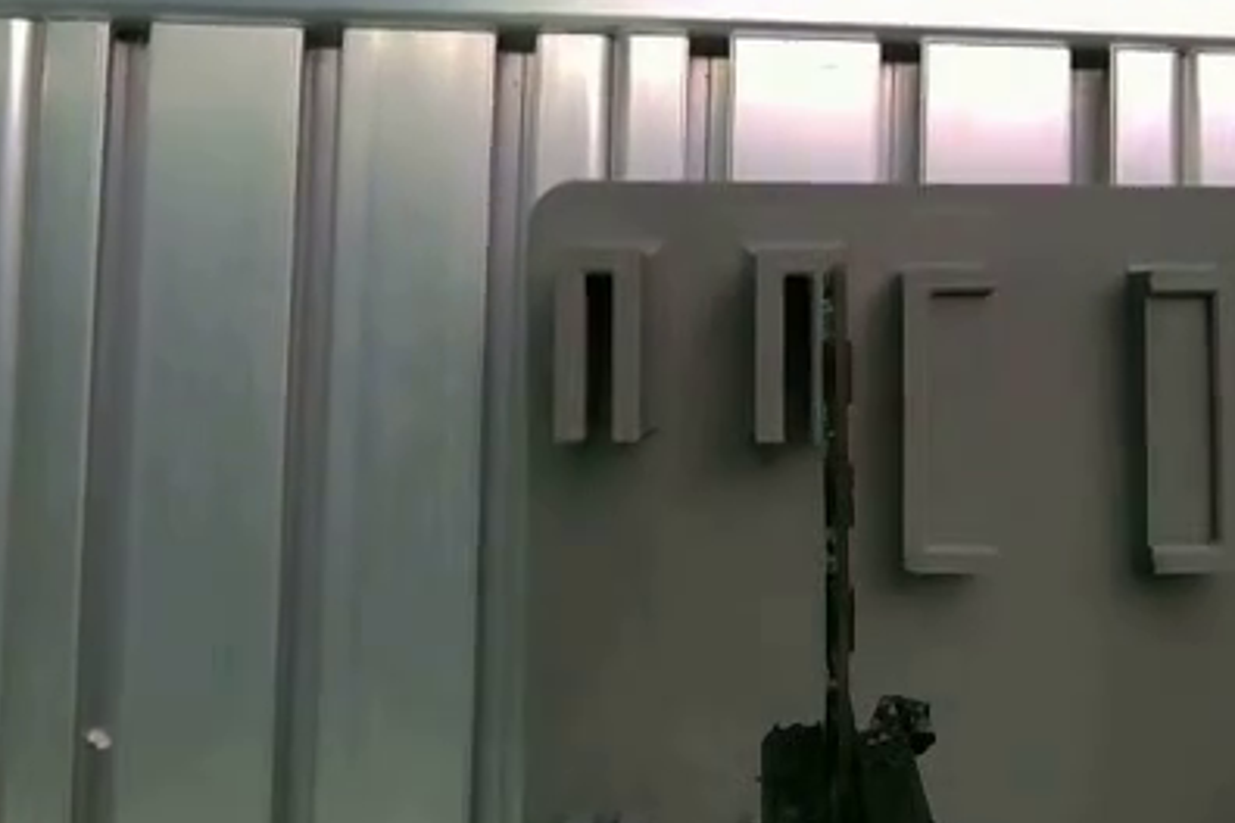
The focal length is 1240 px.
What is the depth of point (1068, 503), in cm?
24.5
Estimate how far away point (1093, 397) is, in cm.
24.6
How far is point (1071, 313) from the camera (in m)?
0.247
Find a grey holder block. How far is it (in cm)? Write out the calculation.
Pixel: (1186, 356)
Edge pixels: (1182, 268), (1197, 573)
Size in the image = √((1197 − 1182)² + (573 − 268)²) = 305 px
Physical size ≈ 5.8 cm
Distance from the camera = focal length × physical size / size in the image = 1240 × 5.8 / 305 = 23.6 cm
